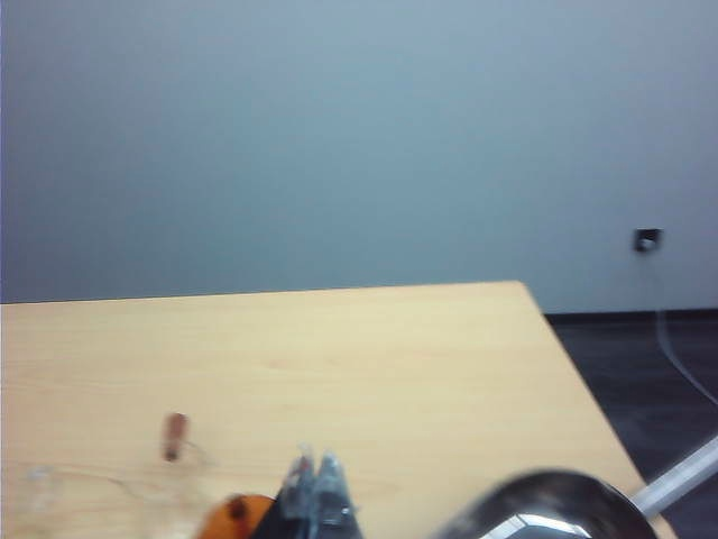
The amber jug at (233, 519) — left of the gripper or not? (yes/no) yes
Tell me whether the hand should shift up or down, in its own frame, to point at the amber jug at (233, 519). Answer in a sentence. In the gripper's frame, the vertical direction toward the amber jug at (233, 519) is down.
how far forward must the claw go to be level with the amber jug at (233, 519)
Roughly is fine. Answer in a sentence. The forward offset of the amber jug at (233, 519) from the gripper's fingertips along the approach axis is 14 cm.
